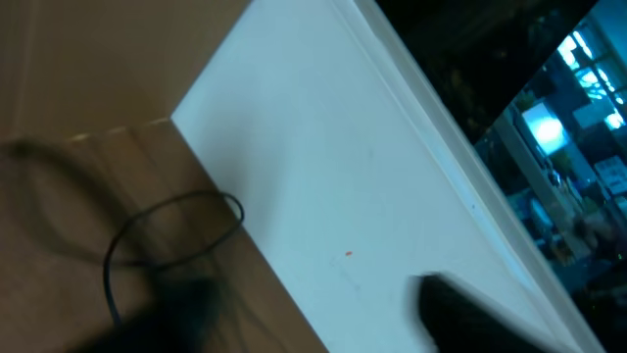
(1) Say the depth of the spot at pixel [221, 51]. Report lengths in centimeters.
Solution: about 45.1 centimeters
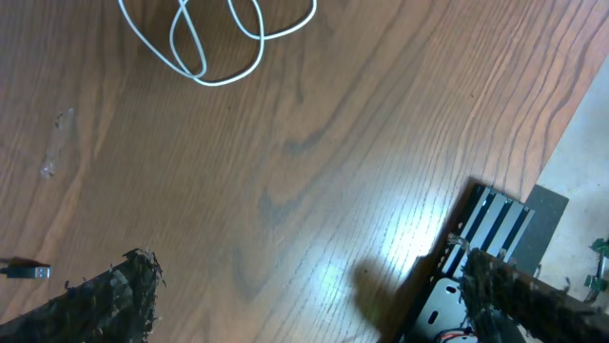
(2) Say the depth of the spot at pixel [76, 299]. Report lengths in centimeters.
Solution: about 6.7 centimeters
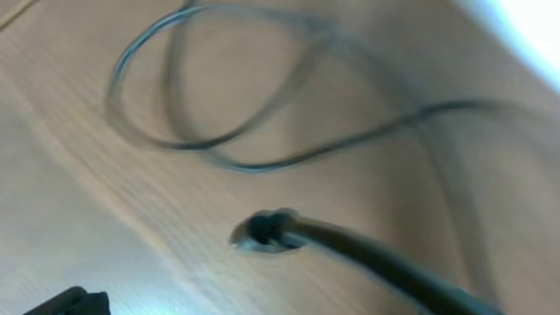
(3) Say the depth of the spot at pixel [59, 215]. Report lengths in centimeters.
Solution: about 29.2 centimeters
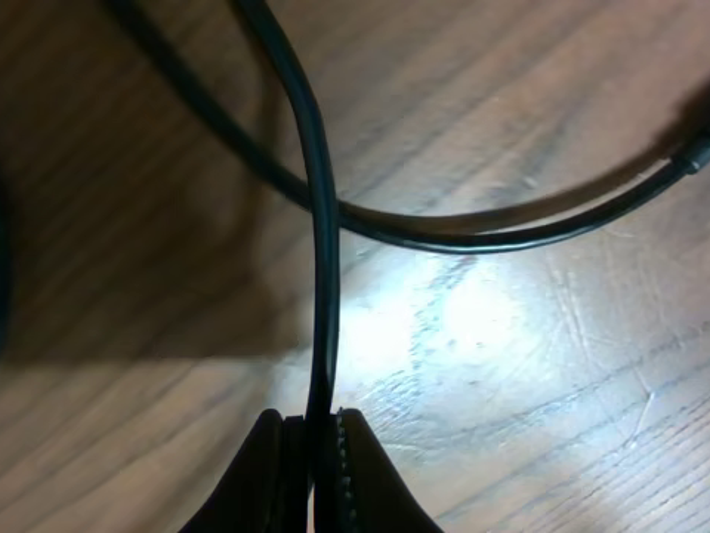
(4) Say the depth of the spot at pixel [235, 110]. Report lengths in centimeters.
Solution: about 9.3 centimeters
